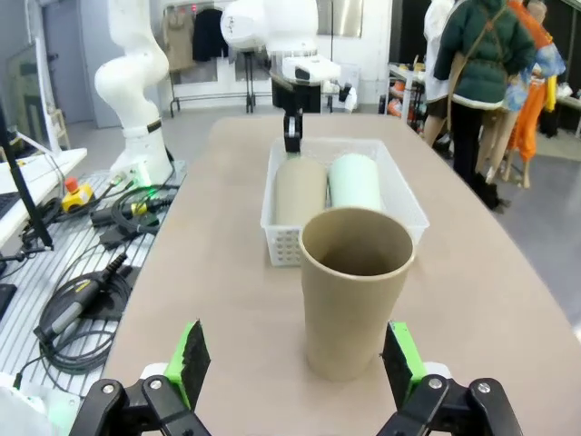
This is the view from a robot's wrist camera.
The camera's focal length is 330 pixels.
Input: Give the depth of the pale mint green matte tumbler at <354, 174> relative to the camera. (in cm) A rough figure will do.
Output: 47
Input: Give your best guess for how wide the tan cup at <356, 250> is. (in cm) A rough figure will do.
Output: 7
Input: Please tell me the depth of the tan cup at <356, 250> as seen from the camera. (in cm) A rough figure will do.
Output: 29
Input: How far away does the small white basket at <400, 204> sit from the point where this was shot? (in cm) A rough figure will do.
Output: 49
